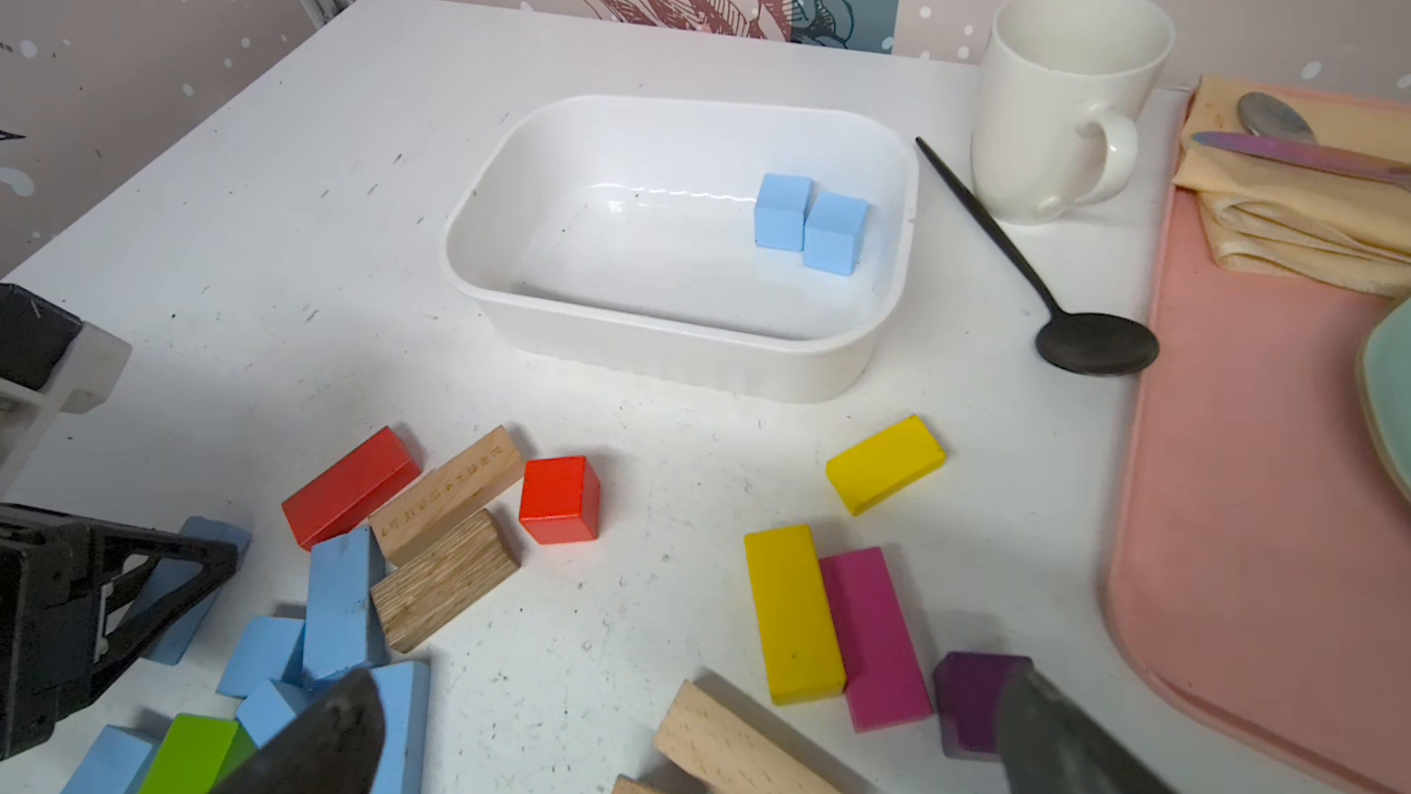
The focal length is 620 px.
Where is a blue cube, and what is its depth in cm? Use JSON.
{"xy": [784, 196], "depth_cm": 36.7}
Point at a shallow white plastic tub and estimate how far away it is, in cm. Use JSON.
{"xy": [607, 260], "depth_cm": 39.8}
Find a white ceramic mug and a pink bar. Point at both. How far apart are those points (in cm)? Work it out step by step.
White ceramic mug: pixel (1083, 39), depth ≈ 33.7 cm
Pink bar: pixel (888, 687), depth ≈ 23.3 cm
Difference across the image ≈ 31.0 cm
Depth difference = 33.7 - 23.3 = 10.4 cm
Distance = √(difference across the image² + depth difference²) = √(31.0² + 10.4²) = 32.7 cm
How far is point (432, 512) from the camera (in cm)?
30.0
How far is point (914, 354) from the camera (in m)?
0.332
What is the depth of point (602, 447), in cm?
32.5
